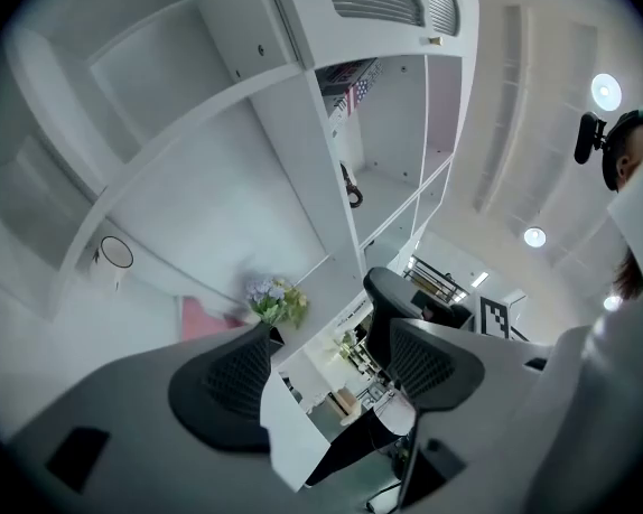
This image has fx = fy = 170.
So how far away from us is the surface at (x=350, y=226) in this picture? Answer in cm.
38.7 cm

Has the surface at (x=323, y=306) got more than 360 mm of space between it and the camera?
Yep

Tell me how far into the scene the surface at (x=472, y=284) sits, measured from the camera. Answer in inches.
194.8 in

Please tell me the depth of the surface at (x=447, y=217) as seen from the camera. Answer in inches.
192.7 in

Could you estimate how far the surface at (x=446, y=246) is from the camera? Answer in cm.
531.1 cm

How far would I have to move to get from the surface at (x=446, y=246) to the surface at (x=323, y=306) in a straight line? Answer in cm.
648.1 cm

